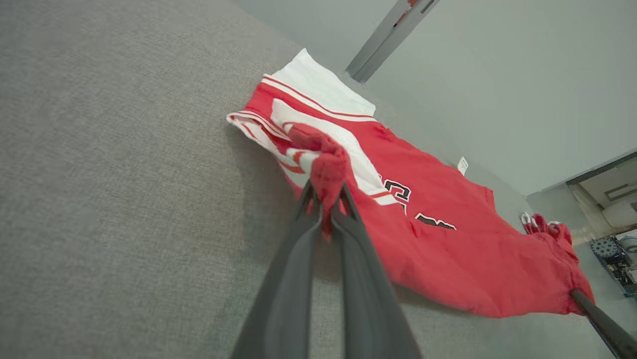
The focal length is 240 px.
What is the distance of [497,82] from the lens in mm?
697

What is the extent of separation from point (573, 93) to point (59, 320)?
1.119 m

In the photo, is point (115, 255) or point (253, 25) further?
point (253, 25)

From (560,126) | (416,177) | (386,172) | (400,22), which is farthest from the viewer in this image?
(560,126)

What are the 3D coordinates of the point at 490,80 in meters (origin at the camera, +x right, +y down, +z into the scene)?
(0.499, -0.262, 0.693)

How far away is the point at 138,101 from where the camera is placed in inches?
6.93

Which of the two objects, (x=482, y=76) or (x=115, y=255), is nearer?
(x=115, y=255)

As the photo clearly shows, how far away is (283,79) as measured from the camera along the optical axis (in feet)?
0.911

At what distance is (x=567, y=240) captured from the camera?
18.01 inches

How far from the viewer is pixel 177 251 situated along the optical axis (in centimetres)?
14.5

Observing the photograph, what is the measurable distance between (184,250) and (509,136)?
3.427 feet

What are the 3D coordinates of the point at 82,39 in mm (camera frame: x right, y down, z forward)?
(-186, -102, 178)

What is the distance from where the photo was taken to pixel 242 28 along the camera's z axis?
30.3cm

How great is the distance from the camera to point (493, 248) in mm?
286

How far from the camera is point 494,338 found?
26.1 cm

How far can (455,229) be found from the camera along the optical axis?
29.3cm

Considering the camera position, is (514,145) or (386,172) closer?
(386,172)

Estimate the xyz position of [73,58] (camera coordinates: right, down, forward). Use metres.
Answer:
(-0.181, -0.082, 0.167)

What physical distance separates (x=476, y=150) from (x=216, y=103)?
3.197 feet

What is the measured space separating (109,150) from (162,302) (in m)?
0.100

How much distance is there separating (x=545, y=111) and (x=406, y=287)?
887mm

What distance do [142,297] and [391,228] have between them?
0.195 meters

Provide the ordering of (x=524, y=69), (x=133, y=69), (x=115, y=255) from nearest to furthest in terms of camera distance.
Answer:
(x=115, y=255) < (x=133, y=69) < (x=524, y=69)
